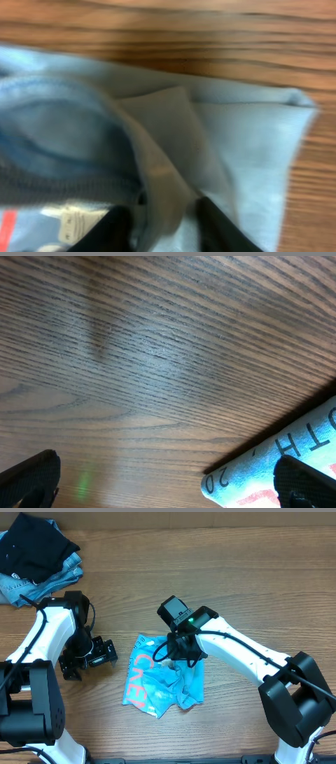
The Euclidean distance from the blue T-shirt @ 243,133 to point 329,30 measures 6.3 centimeters.
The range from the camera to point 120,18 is 11.4 centimeters.
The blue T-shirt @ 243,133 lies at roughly 11.2 centimeters from the camera.
